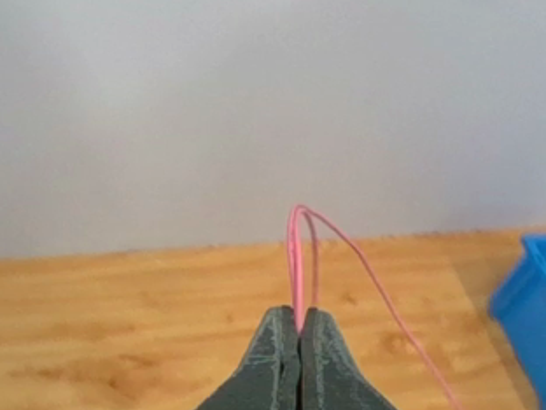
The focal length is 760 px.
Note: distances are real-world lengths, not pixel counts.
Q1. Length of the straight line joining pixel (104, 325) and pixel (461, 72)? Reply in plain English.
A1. roughly 43.5 centimeters

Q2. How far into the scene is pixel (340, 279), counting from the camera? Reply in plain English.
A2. It's 87.6 centimeters away.

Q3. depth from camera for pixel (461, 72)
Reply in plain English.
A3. About 76.4 centimeters.

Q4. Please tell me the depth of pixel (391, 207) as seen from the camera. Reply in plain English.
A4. 91.0 centimeters, roughly.

